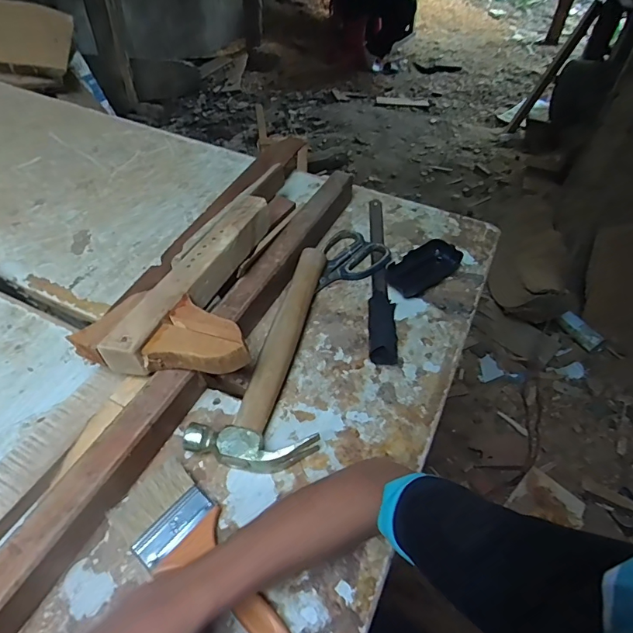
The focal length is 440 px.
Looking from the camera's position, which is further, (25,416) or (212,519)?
(25,416)

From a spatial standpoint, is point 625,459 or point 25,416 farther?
point 625,459

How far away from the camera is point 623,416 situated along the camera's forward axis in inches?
53.95

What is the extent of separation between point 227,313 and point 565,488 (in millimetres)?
1138

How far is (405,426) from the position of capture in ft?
1.50

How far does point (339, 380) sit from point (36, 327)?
1.199 feet

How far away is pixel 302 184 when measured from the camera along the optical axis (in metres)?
0.76

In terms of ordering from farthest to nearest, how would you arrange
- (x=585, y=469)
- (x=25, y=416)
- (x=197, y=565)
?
(x=585, y=469), (x=25, y=416), (x=197, y=565)

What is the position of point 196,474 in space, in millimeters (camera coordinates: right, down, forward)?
(-113, 149, 416)

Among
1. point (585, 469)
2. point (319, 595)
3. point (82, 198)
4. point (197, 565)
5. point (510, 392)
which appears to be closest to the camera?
point (197, 565)

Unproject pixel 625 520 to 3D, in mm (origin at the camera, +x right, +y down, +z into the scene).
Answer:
(819, 540, 1170)

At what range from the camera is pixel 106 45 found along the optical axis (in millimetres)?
2312

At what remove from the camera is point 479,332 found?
1466 mm

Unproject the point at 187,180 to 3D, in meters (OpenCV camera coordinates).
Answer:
(-0.219, -0.231, 0.748)

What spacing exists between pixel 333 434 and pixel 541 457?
1.04 meters

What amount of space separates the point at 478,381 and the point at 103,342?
1.23 meters

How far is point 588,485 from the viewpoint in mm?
1212

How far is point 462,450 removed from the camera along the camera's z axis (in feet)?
4.07

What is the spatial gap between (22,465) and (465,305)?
0.51 m

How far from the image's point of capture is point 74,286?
0.58m

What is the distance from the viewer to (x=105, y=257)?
2.024 feet

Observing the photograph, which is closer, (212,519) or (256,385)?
(212,519)
